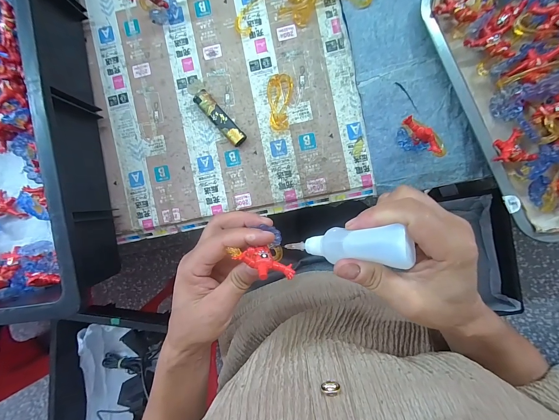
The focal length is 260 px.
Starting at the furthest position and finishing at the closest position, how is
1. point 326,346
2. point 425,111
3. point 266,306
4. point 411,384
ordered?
1. point 266,306
2. point 425,111
3. point 326,346
4. point 411,384

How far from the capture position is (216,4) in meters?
0.320

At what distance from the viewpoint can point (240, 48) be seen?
32.1 cm

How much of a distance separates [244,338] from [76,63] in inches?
15.96

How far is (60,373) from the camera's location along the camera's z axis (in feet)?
1.868

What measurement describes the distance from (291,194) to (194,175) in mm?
128

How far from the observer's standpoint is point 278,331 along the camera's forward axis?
264 millimetres

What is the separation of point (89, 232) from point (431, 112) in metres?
0.411

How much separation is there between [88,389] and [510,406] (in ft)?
2.659

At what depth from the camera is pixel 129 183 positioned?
0.338 m

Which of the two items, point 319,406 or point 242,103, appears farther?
point 242,103

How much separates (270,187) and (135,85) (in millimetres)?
219

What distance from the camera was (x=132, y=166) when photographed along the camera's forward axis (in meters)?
0.337

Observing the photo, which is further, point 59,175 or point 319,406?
point 59,175

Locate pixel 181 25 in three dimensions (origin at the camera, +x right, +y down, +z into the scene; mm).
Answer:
(-124, -234, 326)

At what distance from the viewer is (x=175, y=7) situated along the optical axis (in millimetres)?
324

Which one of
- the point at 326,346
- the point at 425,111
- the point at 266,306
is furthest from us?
the point at 266,306

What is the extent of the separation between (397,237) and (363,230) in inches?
0.85

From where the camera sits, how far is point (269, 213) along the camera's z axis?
1.101 feet

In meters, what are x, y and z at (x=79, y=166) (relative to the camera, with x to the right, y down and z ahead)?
(-0.220, -0.048, 0.283)

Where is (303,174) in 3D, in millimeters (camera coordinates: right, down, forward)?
(31, -45, 321)

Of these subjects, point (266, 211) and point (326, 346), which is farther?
point (266, 211)

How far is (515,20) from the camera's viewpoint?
0.263 m
